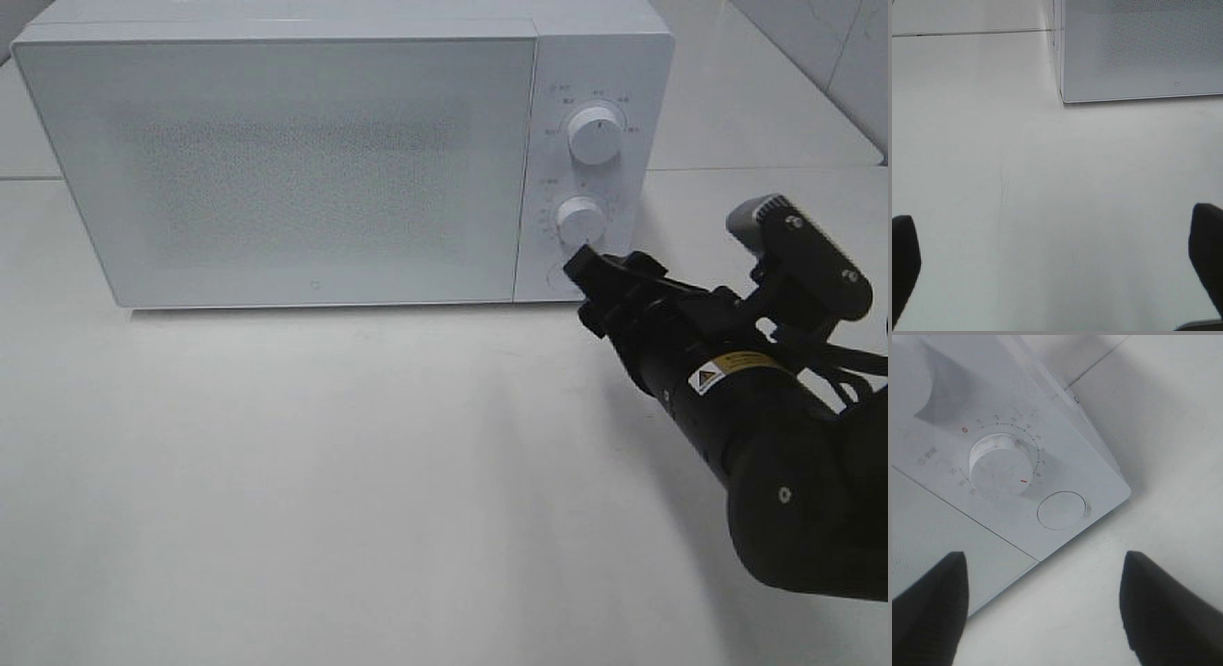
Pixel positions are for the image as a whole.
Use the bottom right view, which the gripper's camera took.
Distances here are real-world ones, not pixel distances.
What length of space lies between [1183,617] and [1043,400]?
0.467 feet

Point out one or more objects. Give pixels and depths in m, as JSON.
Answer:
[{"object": "round button", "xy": [1061, 509], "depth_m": 0.244}]

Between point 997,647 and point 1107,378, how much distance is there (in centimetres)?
30.9

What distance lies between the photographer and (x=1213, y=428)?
0.262 metres

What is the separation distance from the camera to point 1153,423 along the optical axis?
1.009ft

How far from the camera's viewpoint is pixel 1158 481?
0.266 metres

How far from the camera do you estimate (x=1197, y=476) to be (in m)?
0.246

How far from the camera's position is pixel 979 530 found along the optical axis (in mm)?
242

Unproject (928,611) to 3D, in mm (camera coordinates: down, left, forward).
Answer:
(27, 32, 85)

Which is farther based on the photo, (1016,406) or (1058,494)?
(1058,494)

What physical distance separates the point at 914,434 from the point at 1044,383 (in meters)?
0.085

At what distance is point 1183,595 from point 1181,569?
13.1 centimetres

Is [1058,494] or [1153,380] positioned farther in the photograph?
[1153,380]

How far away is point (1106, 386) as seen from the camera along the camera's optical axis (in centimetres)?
39.6

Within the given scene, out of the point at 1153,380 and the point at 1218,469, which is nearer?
the point at 1218,469

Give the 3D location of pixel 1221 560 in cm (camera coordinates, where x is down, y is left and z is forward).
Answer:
(3.4, -9.3, 20.3)

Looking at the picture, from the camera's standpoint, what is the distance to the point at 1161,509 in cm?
25.0

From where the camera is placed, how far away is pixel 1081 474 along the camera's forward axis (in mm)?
229
